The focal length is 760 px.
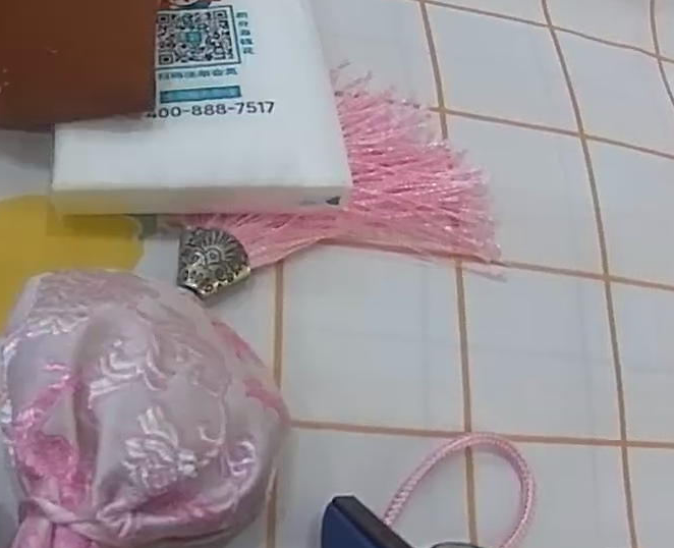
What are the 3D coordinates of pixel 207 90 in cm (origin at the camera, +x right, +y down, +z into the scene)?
(-3.1, -4.5, 18.3)

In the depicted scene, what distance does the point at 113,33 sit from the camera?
17.9 centimetres

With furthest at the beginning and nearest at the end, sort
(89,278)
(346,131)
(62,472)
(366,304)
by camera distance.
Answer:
(346,131), (366,304), (89,278), (62,472)

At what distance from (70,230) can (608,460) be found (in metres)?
0.153

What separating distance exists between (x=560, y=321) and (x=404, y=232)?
0.166 feet

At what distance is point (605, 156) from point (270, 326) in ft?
0.427

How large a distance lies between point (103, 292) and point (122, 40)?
0.071m

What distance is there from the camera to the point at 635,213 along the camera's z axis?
234 mm

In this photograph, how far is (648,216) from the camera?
0.235 meters

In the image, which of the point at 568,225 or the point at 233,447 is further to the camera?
the point at 568,225

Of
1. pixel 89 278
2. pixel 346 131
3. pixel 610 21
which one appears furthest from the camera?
pixel 610 21

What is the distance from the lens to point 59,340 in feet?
0.436

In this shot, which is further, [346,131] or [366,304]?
[346,131]

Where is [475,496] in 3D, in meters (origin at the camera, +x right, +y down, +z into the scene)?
(0.036, 0.053, 0.180)

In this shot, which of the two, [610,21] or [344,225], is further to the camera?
[610,21]

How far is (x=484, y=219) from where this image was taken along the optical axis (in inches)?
8.45

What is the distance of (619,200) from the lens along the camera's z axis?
0.767 ft

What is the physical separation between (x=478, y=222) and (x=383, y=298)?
4.0 cm

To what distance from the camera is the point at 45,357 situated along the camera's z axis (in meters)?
0.131

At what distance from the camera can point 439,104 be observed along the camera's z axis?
22.8 cm

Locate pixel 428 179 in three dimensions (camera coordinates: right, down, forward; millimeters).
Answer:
(26, -26, 214)

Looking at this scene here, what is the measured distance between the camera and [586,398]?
20.1cm

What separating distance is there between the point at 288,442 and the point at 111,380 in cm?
5.3
